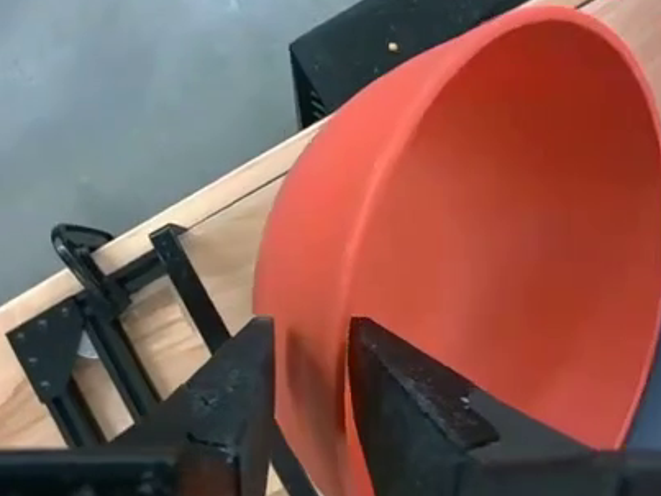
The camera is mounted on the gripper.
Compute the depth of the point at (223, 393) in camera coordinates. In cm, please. approximately 7.0 cm
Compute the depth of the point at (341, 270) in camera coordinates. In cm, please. approximately 9.9 cm
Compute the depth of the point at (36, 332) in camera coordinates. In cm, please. approximately 36.9 cm
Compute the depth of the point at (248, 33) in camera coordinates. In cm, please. approximately 126.2 cm
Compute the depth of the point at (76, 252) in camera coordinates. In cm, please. approximately 36.9 cm
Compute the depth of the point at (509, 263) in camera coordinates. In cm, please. approximately 20.3 cm
